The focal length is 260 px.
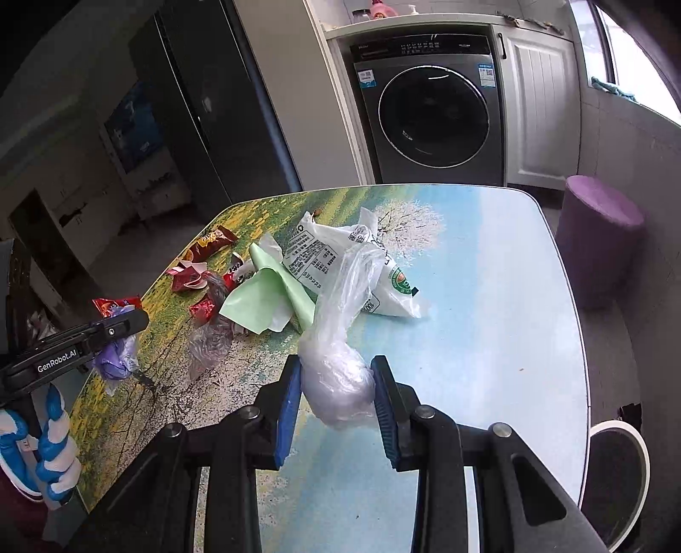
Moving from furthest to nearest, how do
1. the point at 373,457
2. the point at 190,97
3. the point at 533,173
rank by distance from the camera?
1. the point at 190,97
2. the point at 533,173
3. the point at 373,457

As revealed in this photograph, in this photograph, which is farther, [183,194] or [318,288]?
[183,194]

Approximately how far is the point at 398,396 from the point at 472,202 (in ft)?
0.98

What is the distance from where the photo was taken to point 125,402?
21.3 cm

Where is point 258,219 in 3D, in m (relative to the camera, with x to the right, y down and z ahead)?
(-0.131, -0.131, 0.418)

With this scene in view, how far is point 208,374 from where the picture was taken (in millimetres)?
217

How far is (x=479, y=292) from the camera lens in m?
0.20

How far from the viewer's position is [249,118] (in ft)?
3.42

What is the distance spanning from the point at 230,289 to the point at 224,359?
7.0 cm

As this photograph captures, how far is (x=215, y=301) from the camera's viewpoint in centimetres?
24.0

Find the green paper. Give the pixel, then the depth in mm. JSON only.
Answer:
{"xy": [264, 298], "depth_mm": 215}

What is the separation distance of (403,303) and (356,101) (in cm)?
115.0

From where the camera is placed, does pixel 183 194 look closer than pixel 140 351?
No

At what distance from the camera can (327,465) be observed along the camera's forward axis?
0.459 feet

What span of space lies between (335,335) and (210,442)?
0.235ft

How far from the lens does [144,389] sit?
0.726ft

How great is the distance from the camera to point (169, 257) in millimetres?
1657

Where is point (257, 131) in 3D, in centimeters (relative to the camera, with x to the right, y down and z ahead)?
(-39.8, -83.1, 109.0)
